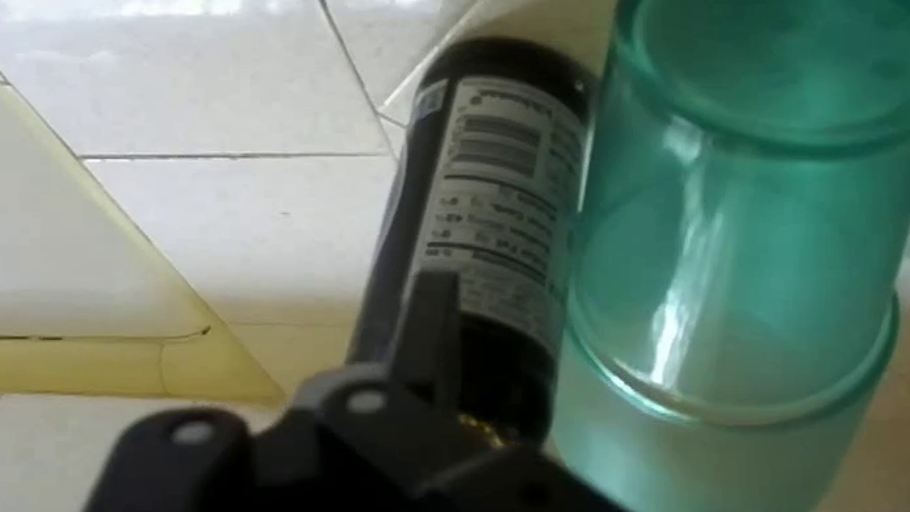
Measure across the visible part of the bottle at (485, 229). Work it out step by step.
True span ≈ 4.1 cm
Edge pixels: (388, 204), (569, 252)
Apparent span = √((569 - 388)² + (252 - 204)²) = 187 px
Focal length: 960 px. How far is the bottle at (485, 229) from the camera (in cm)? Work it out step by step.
Depth = focal length × true span / apparent span = 960 × 4.1 / 187 = 21.0 cm
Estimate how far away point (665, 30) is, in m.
0.192
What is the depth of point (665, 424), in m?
0.218
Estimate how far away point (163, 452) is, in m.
0.104
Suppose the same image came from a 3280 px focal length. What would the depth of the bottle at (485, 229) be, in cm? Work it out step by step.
Depth = focal length × true span / apparent span = 3280 × 4.1 / 187 = 71.9 cm
